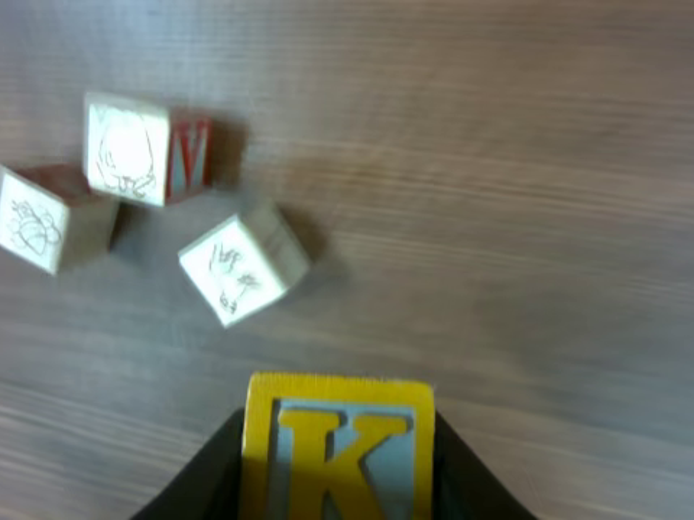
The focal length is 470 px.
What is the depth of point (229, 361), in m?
0.209
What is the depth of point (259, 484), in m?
0.076
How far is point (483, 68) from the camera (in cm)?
15.0
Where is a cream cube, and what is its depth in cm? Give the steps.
Position in the image: (246, 262)
Opposite edges: (202, 292), (291, 233)
Span in pixels = √((291 − 202)² + (292 − 233)²) = 107 px
Real span ≈ 3.9 cm
Depth = focal length × real span / span in pixels = 470 × 3.9 / 107 = 17.1 cm
